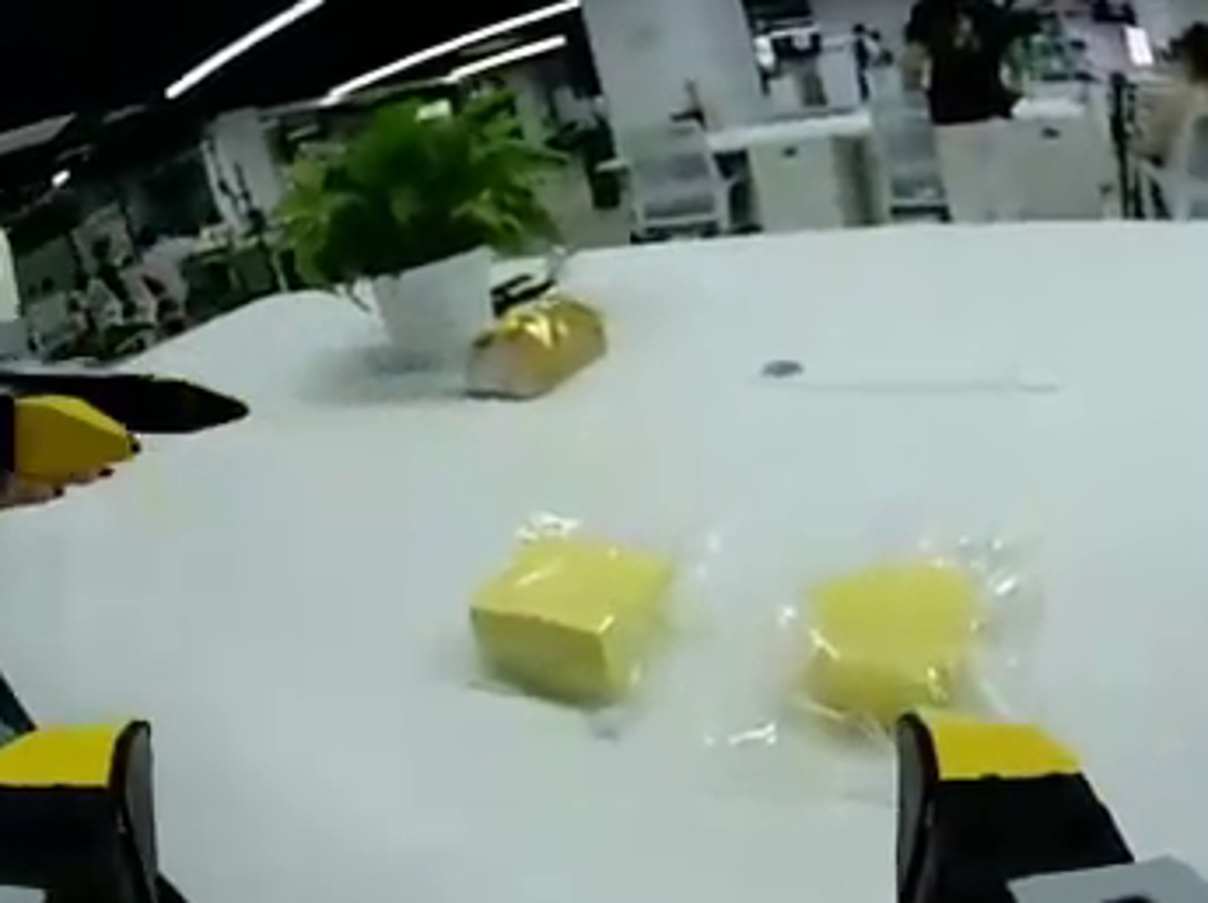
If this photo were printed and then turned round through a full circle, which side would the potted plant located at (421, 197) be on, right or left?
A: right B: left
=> B: left
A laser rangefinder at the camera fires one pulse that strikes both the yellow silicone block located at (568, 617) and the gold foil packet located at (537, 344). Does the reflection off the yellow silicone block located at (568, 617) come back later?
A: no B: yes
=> A: no
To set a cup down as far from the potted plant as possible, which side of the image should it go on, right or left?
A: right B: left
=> A: right
